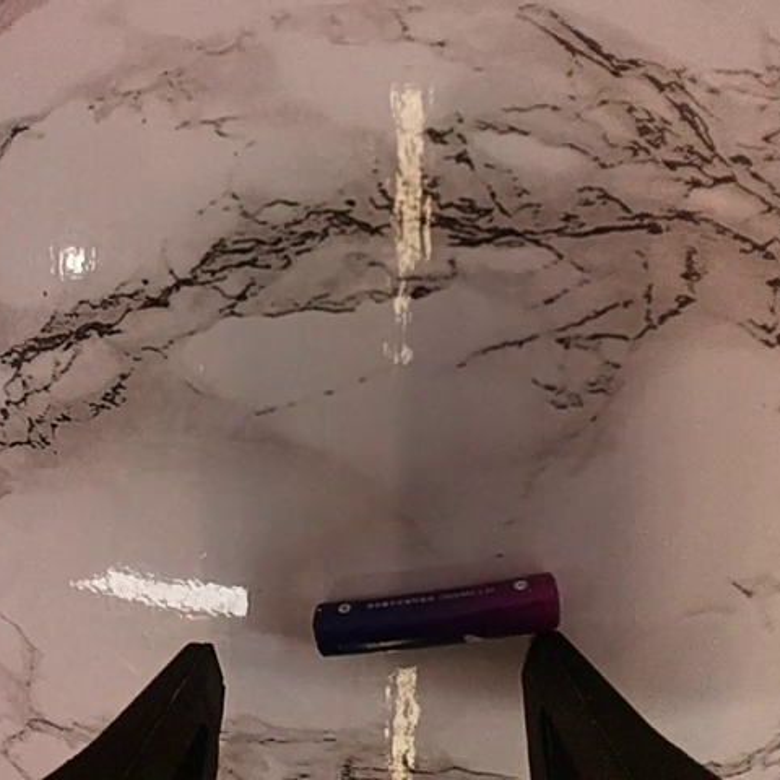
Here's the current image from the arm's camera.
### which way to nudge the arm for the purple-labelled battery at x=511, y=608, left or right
Right

